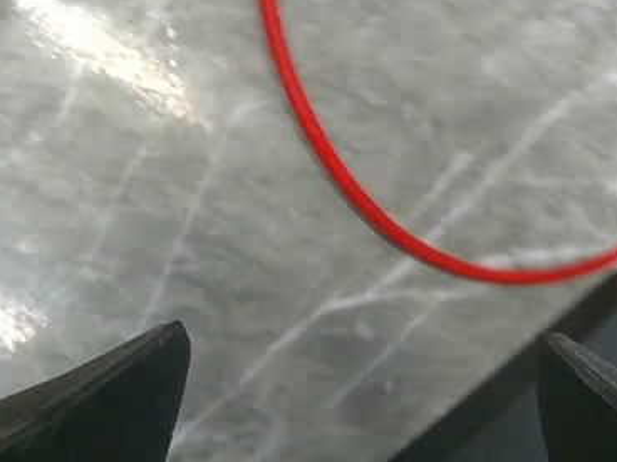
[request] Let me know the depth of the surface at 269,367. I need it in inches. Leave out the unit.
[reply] 9.2
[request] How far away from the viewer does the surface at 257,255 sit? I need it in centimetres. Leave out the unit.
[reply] 22.9
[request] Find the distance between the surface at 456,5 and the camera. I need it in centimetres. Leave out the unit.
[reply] 24.0
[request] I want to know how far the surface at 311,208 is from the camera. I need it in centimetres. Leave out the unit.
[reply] 23.3
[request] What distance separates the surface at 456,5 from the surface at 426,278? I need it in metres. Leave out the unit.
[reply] 0.101
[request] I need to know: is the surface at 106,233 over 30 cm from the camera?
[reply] no
